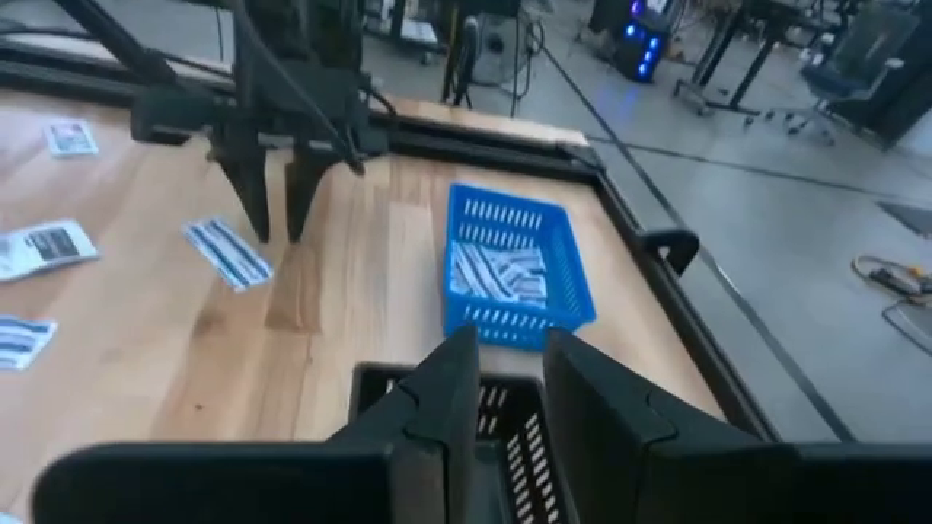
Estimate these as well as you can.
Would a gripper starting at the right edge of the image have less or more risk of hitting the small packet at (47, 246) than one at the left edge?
less
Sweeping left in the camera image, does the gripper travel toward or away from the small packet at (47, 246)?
toward
